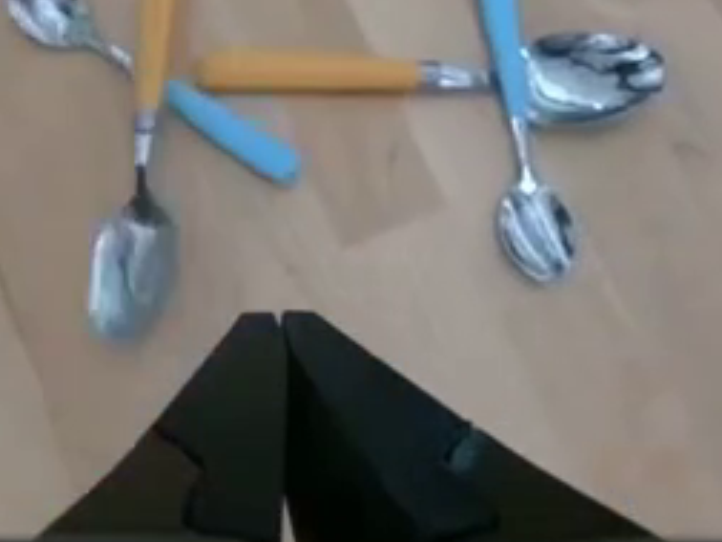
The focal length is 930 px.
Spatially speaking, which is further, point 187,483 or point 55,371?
point 55,371

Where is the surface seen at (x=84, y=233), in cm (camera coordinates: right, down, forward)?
(-12.0, -1.6, 38.8)

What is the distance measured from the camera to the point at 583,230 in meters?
0.402

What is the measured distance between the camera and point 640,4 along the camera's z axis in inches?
16.42

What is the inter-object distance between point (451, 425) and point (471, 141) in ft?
1.095

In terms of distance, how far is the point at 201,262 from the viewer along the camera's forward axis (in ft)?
1.278

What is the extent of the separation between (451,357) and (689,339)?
0.093 m

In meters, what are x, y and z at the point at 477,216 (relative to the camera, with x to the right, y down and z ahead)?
(0.046, -0.023, 0.400)

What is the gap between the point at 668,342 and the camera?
15.65 inches

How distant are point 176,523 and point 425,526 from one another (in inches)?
0.63

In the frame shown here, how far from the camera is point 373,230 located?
1.299 ft

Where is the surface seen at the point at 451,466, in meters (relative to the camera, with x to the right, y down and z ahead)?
(0.006, 0.014, 0.072)

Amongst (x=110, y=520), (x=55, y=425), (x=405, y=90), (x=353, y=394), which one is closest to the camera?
(x=110, y=520)

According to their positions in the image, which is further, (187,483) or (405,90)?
(405,90)

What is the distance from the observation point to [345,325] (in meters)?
0.390

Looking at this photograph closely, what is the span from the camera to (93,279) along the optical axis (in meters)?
0.380

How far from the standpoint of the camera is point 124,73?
1.309ft

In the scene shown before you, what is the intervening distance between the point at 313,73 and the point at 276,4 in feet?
0.129

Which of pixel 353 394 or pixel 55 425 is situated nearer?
pixel 353 394

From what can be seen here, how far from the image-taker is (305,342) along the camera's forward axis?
0.098 meters

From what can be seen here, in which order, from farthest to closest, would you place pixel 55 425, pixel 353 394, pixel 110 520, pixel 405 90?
pixel 405 90, pixel 55 425, pixel 353 394, pixel 110 520

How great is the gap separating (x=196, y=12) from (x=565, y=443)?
0.237 metres

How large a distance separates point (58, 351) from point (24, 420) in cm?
3.2
